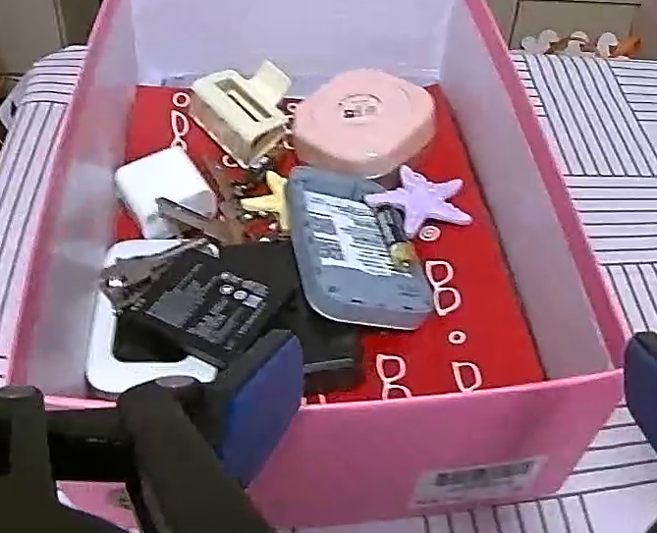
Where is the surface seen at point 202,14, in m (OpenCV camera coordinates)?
(-0.079, -0.148, 0.418)

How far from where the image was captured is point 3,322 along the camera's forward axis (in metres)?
0.355

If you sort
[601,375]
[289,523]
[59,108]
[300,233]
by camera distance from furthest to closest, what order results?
[59,108]
[300,233]
[289,523]
[601,375]

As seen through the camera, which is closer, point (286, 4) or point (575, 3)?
point (286, 4)

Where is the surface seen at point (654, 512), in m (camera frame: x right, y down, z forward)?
(0.145, 0.119, 0.302)

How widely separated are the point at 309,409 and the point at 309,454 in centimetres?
3.3

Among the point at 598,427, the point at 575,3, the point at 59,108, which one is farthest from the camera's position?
the point at 575,3

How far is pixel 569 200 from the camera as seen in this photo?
274 millimetres

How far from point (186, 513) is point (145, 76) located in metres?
0.413

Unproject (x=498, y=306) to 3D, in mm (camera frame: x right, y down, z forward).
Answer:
(78, 19, 335)

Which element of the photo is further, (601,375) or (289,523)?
(289,523)

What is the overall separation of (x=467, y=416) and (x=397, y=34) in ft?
0.940

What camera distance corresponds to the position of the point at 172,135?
1.392ft

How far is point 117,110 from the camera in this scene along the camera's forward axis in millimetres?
389

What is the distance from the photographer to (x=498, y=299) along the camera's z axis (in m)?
0.338

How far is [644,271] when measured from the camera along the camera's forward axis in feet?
1.304

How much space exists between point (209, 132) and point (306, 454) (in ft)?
0.789

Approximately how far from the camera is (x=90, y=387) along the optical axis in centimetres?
31.1

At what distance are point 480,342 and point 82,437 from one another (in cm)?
25.1

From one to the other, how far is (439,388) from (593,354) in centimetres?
7.7

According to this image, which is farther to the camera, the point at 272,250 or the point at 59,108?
the point at 59,108

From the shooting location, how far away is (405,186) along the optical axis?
0.380m

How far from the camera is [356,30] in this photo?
434 mm
